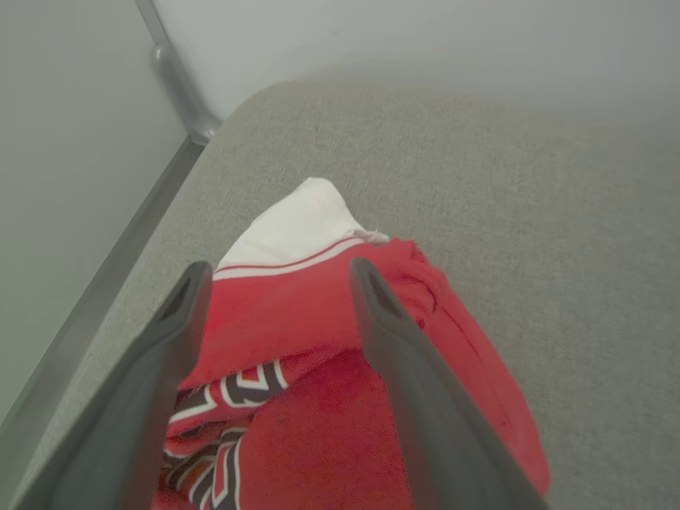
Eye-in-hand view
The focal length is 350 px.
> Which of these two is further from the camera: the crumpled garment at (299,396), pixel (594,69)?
Pixel (594,69).
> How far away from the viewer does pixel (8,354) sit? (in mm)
412 mm.
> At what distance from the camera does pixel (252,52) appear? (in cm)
51.4 cm.
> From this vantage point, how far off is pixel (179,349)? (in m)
0.074 m.
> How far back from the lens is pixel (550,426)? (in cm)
18.5 cm.
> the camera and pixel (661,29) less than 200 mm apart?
No.
